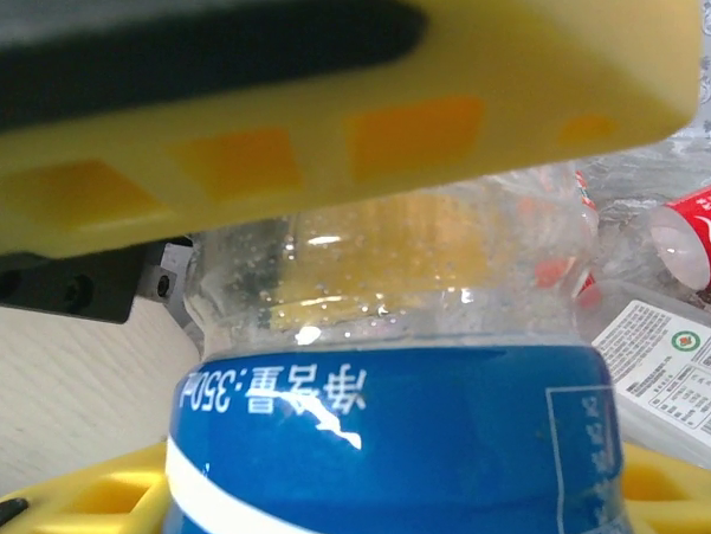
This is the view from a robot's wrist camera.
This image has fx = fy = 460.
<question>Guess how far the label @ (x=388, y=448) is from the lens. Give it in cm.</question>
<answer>4.9</answer>
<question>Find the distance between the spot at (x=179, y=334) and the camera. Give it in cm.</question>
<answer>49.8</answer>
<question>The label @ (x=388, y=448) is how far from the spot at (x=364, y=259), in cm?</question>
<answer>2.7</answer>
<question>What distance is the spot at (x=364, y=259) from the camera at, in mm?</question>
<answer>66</answer>
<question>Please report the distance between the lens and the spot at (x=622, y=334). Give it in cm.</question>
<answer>25.5</answer>
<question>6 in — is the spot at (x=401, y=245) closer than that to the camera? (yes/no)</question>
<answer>Yes.</answer>
